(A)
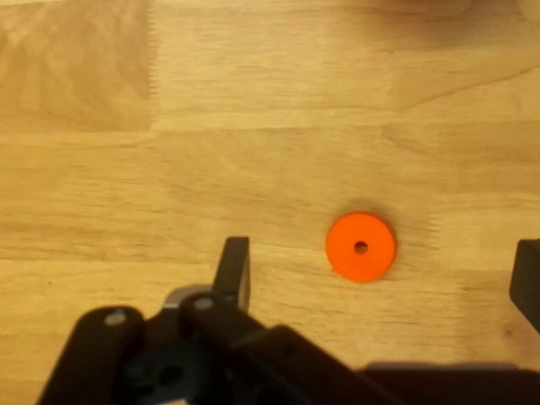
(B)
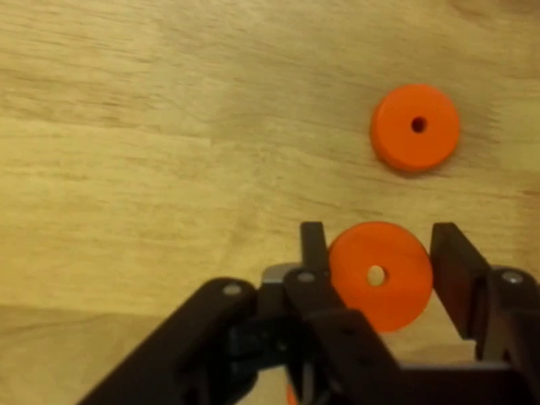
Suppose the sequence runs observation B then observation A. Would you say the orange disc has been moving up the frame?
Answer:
No
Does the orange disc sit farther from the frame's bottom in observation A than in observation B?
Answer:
No
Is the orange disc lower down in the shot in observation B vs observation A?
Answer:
No
